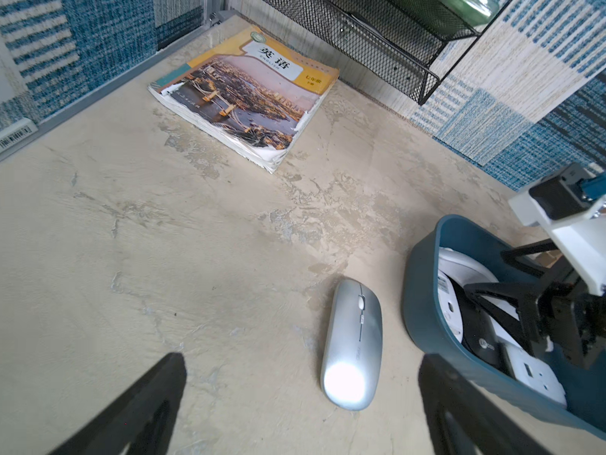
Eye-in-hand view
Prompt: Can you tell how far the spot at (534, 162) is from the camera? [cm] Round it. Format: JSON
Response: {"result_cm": 51}

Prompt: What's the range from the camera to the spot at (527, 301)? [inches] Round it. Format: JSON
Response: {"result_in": 9}

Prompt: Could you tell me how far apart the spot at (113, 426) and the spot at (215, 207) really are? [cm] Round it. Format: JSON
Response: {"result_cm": 22}

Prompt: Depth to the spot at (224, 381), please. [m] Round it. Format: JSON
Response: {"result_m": 0.21}

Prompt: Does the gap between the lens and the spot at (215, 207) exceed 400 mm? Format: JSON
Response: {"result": false}

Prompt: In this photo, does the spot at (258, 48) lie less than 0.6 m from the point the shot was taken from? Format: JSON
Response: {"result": true}

